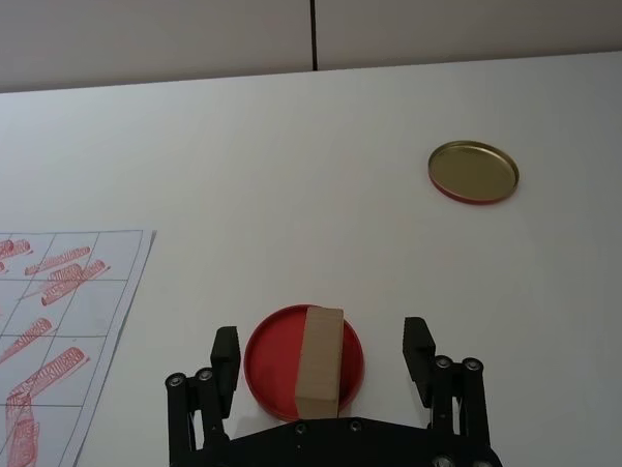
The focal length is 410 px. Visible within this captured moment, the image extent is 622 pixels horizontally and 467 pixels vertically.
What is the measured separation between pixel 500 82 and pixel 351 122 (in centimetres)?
15.9

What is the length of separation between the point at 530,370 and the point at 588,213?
0.140 m

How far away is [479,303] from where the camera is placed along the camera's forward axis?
0.261 metres

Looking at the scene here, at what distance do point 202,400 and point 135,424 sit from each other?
116 millimetres

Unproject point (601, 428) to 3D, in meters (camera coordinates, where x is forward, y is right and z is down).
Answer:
(0.215, 0.155, 0.104)

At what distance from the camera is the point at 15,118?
0.380 m

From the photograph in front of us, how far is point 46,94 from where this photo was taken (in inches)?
15.84

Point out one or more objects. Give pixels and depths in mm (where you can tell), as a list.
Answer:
- stamp (320, 360)
- gold round lid (473, 170): 321 mm

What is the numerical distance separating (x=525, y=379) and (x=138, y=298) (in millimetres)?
244

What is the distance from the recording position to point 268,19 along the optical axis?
0.382 metres

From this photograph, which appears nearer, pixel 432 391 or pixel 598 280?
pixel 432 391

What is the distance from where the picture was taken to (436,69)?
0.409 metres

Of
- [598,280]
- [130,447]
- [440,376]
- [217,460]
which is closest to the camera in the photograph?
[217,460]

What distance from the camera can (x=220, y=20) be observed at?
0.380 metres

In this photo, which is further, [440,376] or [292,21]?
[292,21]

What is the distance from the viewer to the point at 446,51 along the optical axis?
41.2 cm

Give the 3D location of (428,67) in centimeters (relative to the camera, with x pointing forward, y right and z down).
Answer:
(41.1, 12.0, -16.9)

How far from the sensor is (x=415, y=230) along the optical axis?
294 millimetres
